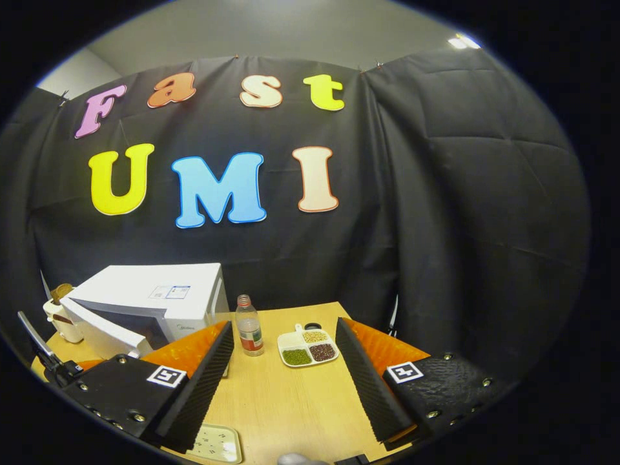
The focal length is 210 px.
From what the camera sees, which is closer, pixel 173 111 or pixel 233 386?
pixel 233 386

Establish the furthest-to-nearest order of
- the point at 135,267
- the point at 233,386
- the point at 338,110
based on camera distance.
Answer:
1. the point at 338,110
2. the point at 135,267
3. the point at 233,386

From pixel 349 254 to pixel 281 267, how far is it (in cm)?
28.5

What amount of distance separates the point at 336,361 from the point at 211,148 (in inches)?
35.48

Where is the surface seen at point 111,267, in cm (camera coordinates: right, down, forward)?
(-64.7, 12.7, 43.4)

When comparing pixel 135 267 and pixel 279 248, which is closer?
pixel 135 267

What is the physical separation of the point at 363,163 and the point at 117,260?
45.29 inches

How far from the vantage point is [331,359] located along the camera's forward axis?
447 mm

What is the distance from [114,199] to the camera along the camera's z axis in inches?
20.77

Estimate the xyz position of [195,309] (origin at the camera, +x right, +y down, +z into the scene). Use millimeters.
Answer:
(-210, 165, 318)

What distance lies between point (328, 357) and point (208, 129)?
965mm

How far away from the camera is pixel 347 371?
0.41 meters

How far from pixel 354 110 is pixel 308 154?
385 mm

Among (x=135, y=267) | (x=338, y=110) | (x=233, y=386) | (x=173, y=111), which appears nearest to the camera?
(x=233, y=386)

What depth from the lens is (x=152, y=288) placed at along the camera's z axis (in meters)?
0.36

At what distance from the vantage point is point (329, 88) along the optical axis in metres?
0.78

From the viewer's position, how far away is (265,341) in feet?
1.74

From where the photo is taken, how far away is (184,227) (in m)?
0.66

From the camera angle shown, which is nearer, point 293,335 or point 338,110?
point 293,335

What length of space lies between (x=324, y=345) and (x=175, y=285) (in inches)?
17.21

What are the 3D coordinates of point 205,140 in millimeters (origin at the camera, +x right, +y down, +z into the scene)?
(-389, -409, 647)

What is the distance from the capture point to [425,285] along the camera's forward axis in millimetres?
701

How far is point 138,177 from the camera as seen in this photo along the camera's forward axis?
56.2 centimetres
